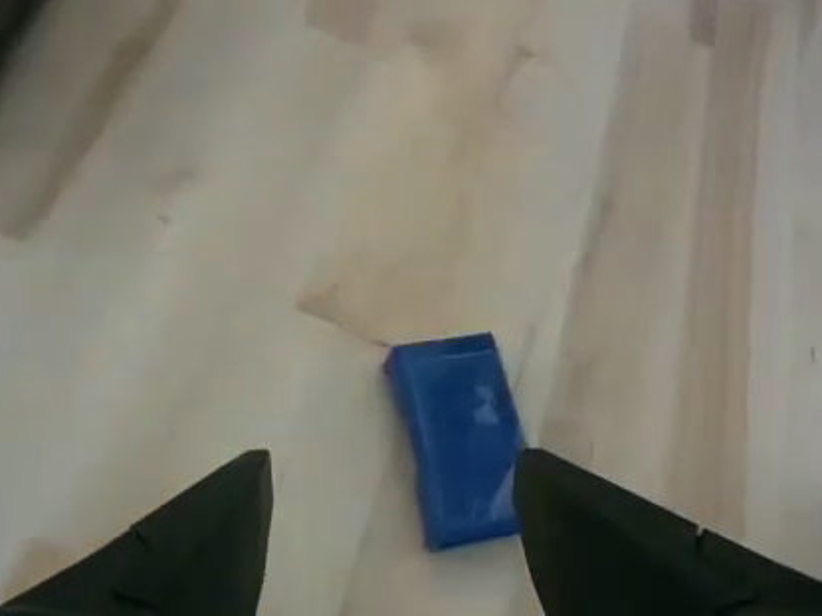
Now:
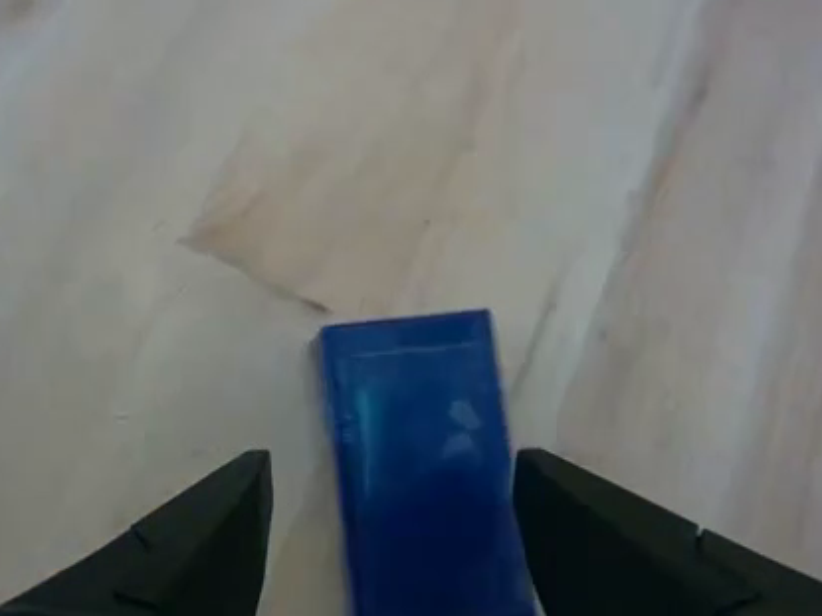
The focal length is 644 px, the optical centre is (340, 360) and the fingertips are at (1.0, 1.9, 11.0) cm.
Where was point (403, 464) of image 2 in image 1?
[451, 430]
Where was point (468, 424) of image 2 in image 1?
[490, 401]
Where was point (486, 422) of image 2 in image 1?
[501, 402]
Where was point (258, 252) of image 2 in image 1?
[343, 311]
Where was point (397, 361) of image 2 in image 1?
[439, 365]
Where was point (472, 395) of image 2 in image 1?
[490, 384]
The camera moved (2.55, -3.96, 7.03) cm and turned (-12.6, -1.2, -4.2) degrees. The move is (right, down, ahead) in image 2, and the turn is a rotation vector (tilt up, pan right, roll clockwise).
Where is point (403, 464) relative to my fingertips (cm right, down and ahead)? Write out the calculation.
Match in image 1: (451, 430)
Lens distortion: small
Corrected for the turn = (451, 430) rotated by (12.6, 1.2, 4.2) degrees = (465, 296)
Shift in y = 296 - 464 = -168 px
Pixels from centre = 296 - 360 = -64 px
Depth = (focal length · move down - pixels from centre · move ahead) / shift = (644 · (-3.96) - (-64) · 7.03) / (-168) = (-2550.24 - (-449.92)) / (-168) = -2100.32 / (-168) = 12.5 cm
Right of the camera = (x - centre x) · depth / focal length = (403 - 340) · 12.5 / 644 = 1.2 cm
Down from the camera = (y - centre y) · depth / focal length = (464 - 360) · 12.5 / 644 = 2.0 cm
From the fingertips = (right, down, depth) - fingertips = (1.2, 2.0, 12.5) - (1.0, 1.9, 11.0) = (0.2, 0.1, 1.5) cm
If I closed now, would that point be between the fingertips? maybe
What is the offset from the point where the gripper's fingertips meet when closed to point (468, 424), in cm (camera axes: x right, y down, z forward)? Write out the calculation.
Match in image 1: (490, 401)
Lens distortion: small
Corrected for the turn = (490, 401) rotated by (12.6, 1.2, 4.2) degrees = (507, 270)
Shift in y = 270 - 424 = -154 px
Pixels from centre = 270 - 360 = -90 px
Depth = (focal length · move down - pixels from centre · move ahead) / shift = (644 · (-3.96) - (-90) · 7.03) / (-154) = (-2550.24 - (-632.7)) / (-154) = -1917.54 / (-154) = 12.5 cm
Right of the camera = (x - centre x) · depth / focal length = (468 - 340) · 12.5 / 644 = 2.5 cm
Down from the camera = (y - centre y) · depth / focal length = (424 - 360) · 12.5 / 644 = 1.2 cm
From the fingertips = (right, down, depth) - fingertips = (2.5, 1.2, 12.5) - (1.0, 1.9, 11.0) = (1.5, -0.7, 1.5) cm
If I closed now, would that point be between the fingertips? no
